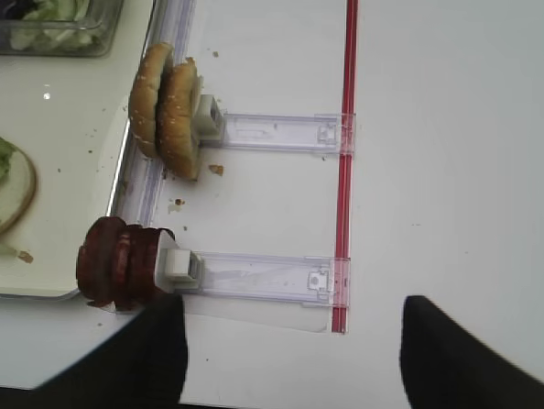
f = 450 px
Distance from the claw tips to the patties at (118, 261) is estimated at 0.22m.
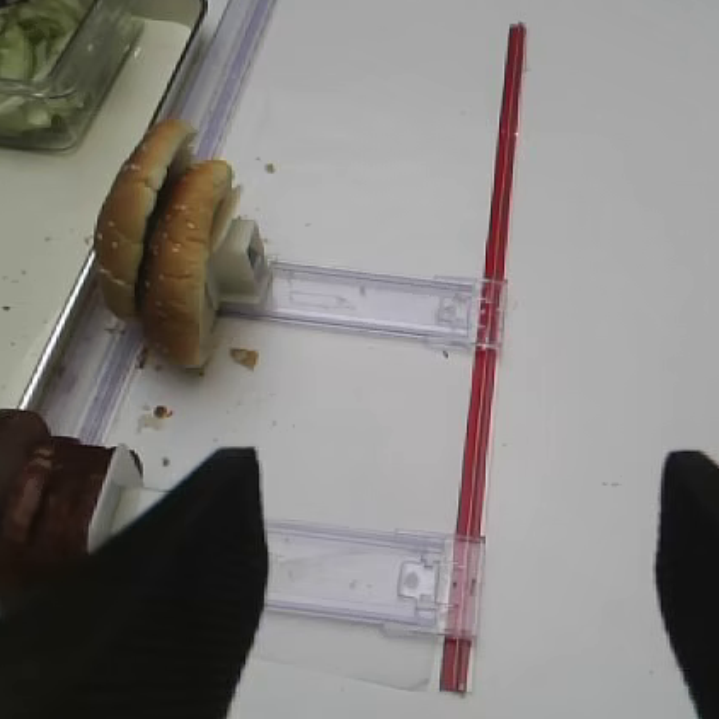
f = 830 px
Distance from the claw tips to the upright meat patties at (9, 500) is estimated at 0.22m.
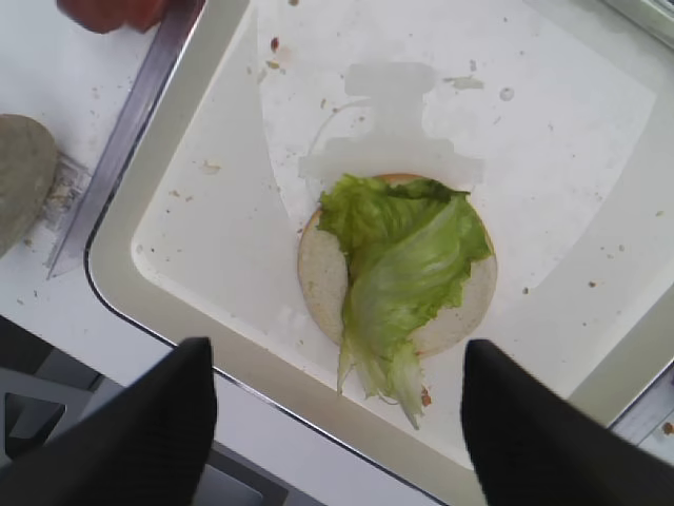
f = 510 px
Distance from the claw tips to the light green lettuce at (405, 264) is estimated at 0.10m.
